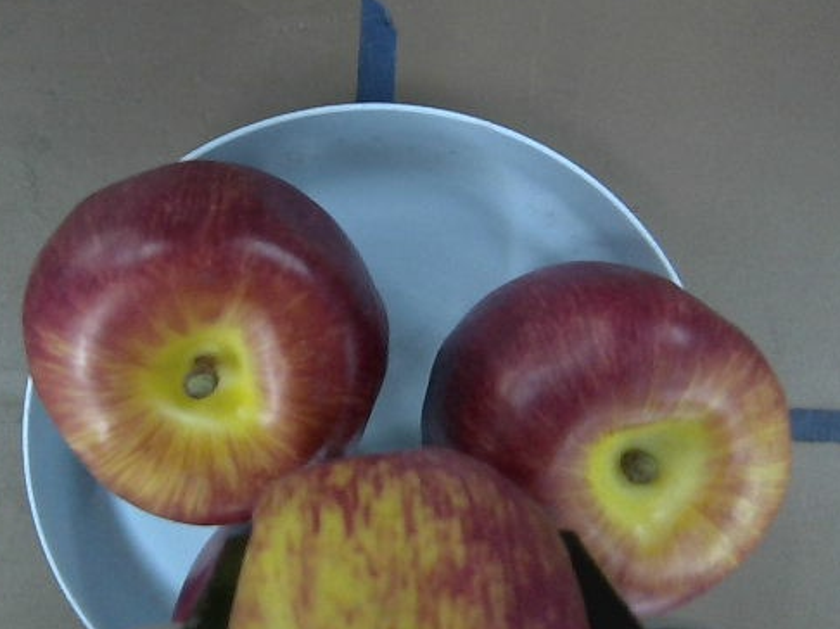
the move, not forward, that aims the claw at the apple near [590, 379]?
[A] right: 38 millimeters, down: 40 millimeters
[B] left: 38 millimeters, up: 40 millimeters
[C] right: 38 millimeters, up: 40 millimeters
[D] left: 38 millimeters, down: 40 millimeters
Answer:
C
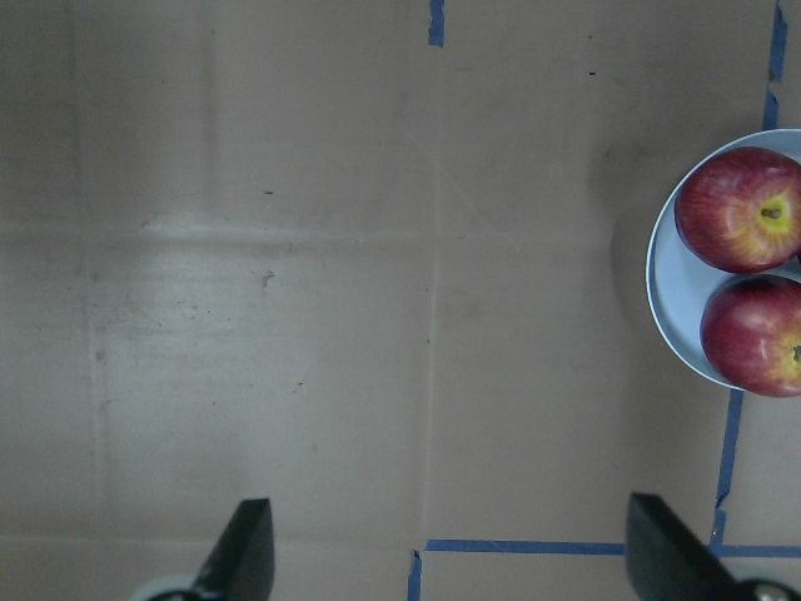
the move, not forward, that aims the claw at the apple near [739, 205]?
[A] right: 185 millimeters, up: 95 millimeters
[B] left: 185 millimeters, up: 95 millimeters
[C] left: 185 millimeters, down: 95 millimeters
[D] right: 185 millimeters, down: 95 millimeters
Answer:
A
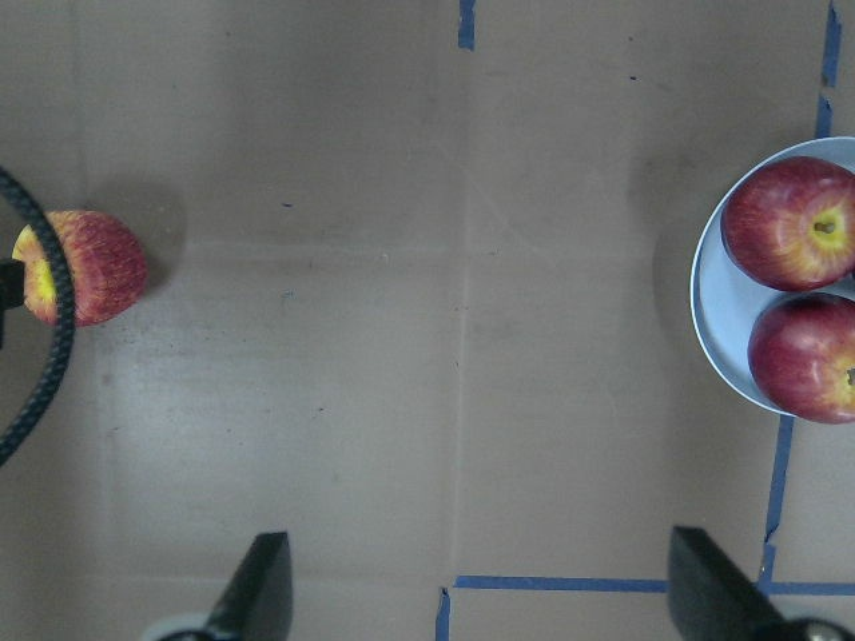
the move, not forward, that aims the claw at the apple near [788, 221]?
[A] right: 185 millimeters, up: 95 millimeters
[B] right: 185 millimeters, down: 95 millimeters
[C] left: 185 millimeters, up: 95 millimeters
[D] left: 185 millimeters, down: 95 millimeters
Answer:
A
